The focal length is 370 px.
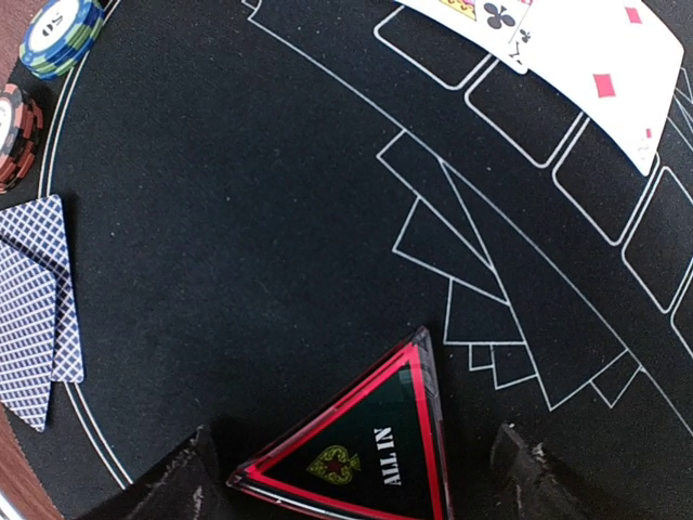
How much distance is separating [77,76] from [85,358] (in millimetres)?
102

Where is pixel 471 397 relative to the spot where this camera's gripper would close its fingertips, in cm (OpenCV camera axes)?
(3.2, -1.6, 0.2)

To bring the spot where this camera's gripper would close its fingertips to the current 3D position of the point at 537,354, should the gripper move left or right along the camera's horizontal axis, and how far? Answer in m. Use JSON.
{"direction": "right", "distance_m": 0.052}

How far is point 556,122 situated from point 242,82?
98 millimetres

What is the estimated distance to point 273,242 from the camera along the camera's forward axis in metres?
0.096

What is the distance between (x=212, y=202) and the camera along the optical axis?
9.7cm

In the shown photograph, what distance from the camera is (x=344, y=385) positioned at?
9.4 centimetres

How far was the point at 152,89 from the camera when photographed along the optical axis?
99 mm

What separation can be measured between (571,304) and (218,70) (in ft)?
0.423

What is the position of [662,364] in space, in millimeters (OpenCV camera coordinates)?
(111, 38, 94)

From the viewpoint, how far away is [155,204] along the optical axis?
0.317 ft

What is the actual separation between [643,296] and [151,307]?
0.156 metres

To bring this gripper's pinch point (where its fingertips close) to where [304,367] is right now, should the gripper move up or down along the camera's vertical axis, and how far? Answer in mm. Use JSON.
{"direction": "up", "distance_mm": 25}

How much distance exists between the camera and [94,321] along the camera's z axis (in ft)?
0.310

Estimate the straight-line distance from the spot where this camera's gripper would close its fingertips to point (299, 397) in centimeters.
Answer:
2.3

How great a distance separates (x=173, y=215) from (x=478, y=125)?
0.092 metres

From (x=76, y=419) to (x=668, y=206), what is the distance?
0.728ft

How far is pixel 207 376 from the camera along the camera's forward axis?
0.308ft

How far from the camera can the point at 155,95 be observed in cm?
9.9

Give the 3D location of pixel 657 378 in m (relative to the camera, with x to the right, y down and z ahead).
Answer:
(0.109, 0.043, 0.094)

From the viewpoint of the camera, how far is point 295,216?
0.097m

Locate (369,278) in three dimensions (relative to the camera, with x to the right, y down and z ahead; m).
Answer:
(0.005, 0.006, 0.096)
